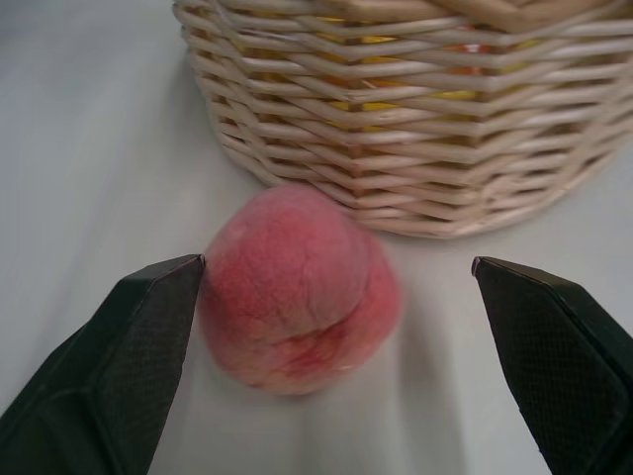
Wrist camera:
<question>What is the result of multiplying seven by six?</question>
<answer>Forty-two.</answer>
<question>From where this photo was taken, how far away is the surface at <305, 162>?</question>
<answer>5.8 inches</answer>
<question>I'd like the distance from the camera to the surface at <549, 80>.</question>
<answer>4.2 inches</answer>
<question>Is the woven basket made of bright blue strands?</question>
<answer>No, the strands are light beige.</answer>
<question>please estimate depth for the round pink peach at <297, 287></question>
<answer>3.6 inches</answer>
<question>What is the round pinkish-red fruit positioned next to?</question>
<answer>A woven basket.</answer>
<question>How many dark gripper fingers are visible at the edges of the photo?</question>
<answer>There are two dark gripper fingers visible.</answer>
